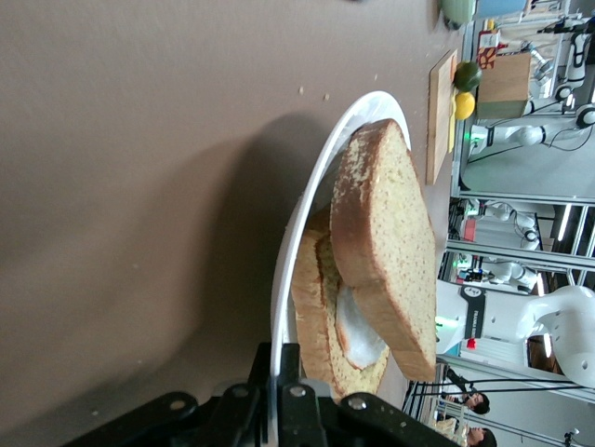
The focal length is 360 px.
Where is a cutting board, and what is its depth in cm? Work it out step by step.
Location: (441, 115)
Endpoints: (439, 171), (443, 57)
Span in the image = sqrt((443 - 439)^2 + (171 - 57)^2) = 114 px
Actual span: about 24.4 cm
Depth = focal length * actual span / span in the image = 360 * 24.4 / 114 = 77.1 cm
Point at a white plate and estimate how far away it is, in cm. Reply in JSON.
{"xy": [376, 106], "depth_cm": 19.6}
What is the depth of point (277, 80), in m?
0.205
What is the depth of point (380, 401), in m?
0.111
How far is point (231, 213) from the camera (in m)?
0.178
